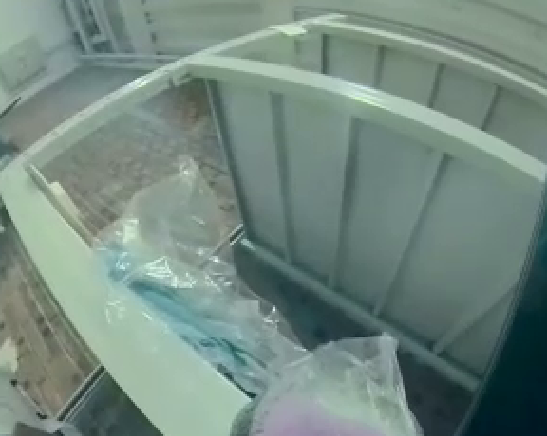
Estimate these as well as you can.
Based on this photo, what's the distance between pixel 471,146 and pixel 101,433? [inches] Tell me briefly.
Just about 45.9 inches.

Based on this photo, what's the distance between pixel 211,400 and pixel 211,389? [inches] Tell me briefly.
Just about 0.3 inches.

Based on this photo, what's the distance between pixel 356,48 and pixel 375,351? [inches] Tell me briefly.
Just about 34.1 inches.

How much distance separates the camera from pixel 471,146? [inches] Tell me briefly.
12.8 inches or so.

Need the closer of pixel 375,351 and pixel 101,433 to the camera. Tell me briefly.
Pixel 375,351 is nearer the lens.

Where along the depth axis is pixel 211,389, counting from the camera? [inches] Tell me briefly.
Roughly 5.9 inches.

